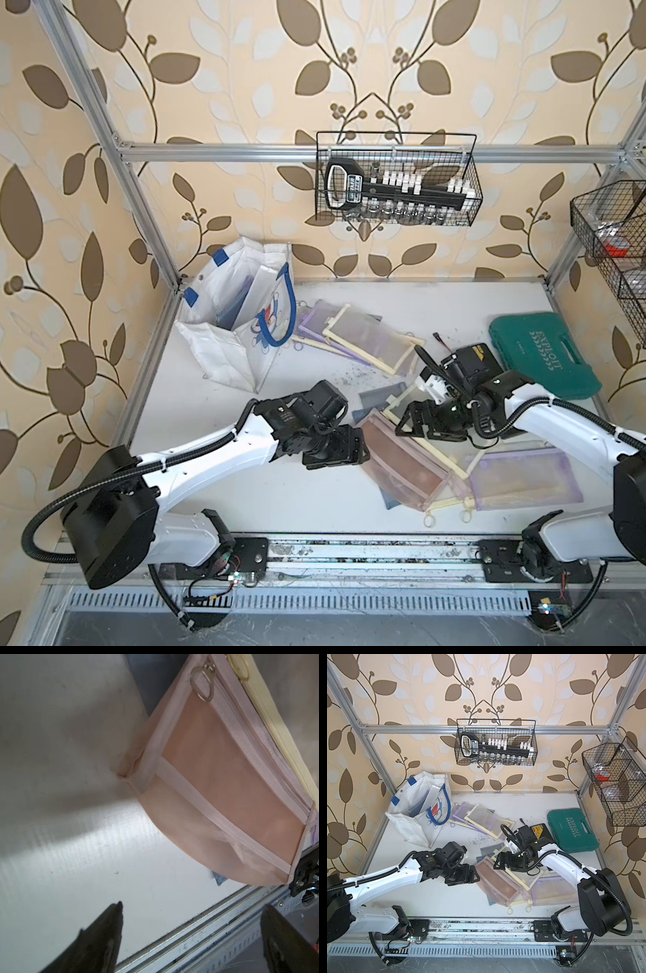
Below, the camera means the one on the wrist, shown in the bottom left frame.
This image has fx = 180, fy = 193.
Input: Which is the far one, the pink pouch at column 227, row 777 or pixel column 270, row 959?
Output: The pink pouch at column 227, row 777 is further.
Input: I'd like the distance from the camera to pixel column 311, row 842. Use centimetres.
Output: Roughly 25.7 cm from the viewpoint.
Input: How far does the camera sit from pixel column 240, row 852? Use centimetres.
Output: Close to 17.3 cm.
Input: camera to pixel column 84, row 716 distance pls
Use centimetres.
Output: I'd estimate 12.7 cm.
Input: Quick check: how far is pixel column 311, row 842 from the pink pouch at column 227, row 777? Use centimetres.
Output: That's roughly 23.2 cm.
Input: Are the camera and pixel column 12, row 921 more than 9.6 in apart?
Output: no
